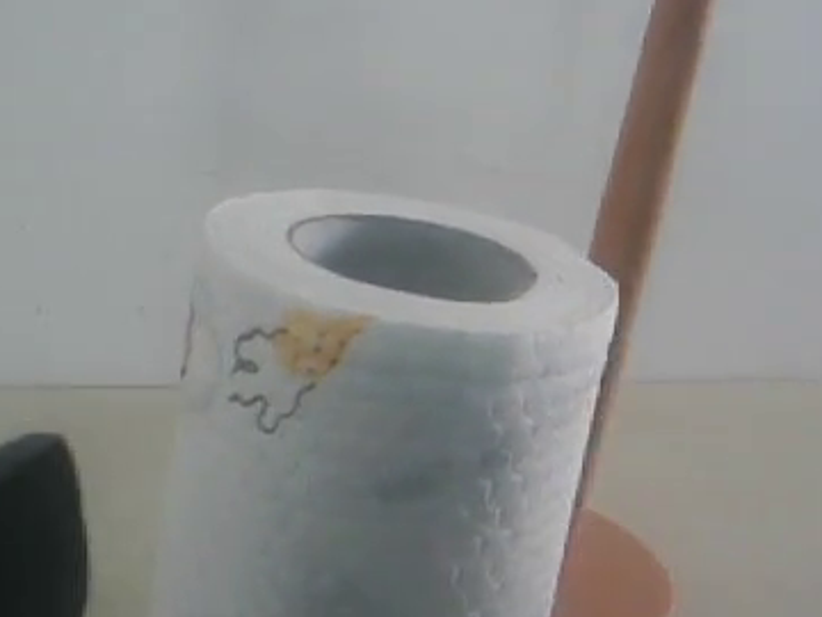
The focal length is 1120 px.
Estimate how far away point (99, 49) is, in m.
0.579
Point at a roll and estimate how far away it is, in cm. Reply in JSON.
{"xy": [396, 357], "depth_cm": 18.2}
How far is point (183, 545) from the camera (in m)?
0.206
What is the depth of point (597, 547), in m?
0.552
